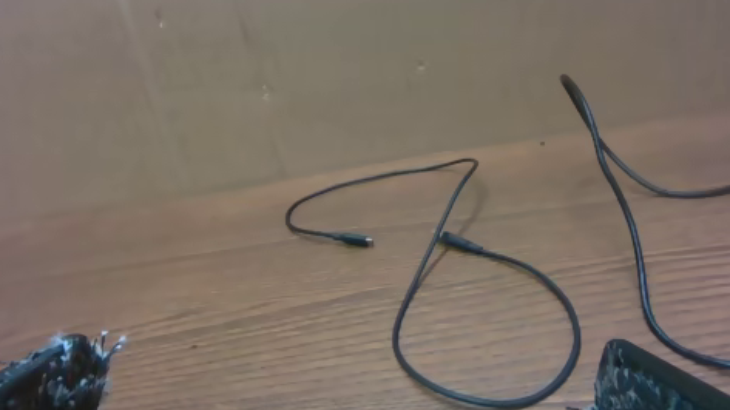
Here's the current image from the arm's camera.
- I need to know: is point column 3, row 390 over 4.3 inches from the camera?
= nope
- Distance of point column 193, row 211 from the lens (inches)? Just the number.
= 24
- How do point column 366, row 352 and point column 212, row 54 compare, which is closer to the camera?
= point column 366, row 352
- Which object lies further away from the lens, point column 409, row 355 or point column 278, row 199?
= point column 278, row 199
